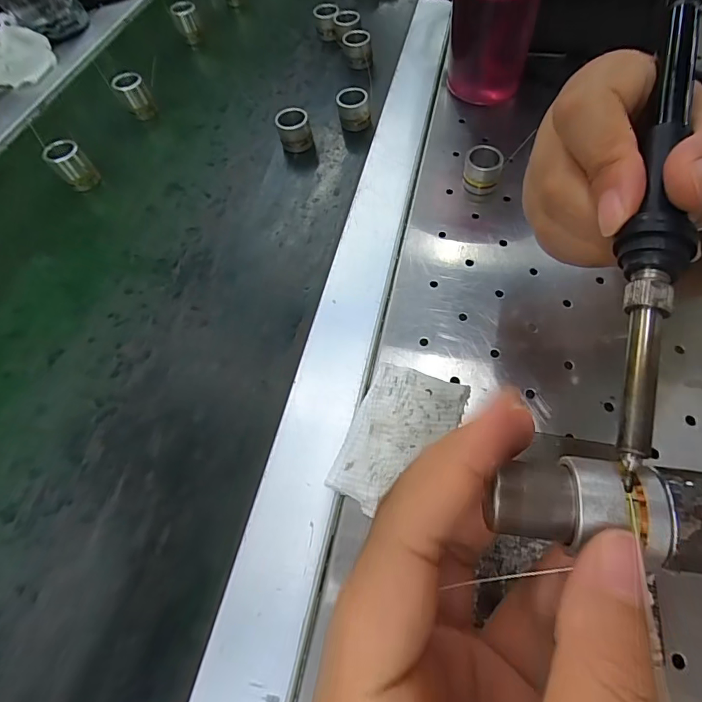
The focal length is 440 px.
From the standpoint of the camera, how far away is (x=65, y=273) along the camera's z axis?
30.8 cm

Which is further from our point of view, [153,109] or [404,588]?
[153,109]

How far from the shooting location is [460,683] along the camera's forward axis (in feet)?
0.426

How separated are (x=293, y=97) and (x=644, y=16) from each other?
29.4 cm

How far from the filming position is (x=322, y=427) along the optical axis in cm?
23.3

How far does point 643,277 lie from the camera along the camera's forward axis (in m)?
0.128

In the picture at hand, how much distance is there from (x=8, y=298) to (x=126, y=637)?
214 mm

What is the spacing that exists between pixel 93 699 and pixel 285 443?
118 millimetres

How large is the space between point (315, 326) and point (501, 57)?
259 millimetres

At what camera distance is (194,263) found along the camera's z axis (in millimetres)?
296

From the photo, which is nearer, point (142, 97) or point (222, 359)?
point (222, 359)

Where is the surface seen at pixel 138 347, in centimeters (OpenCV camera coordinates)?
(-12.2, -0.5, 27.6)

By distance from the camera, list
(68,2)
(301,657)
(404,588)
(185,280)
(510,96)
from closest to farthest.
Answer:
(404,588) → (301,657) → (185,280) → (510,96) → (68,2)

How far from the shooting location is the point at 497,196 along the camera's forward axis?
279 mm

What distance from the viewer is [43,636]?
0.735 feet

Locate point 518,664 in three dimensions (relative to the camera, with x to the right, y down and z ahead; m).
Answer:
(0.050, 0.089, 0.138)

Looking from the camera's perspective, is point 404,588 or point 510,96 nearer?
point 404,588

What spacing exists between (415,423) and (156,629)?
14.0 cm

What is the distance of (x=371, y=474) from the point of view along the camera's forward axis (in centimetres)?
21.4

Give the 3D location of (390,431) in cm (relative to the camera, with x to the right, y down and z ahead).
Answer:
(2.1, 3.7, 22.2)

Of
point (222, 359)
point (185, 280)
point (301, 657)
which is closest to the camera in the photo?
point (301, 657)

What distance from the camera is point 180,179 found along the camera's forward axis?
33.3 cm

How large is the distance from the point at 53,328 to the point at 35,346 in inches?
0.52
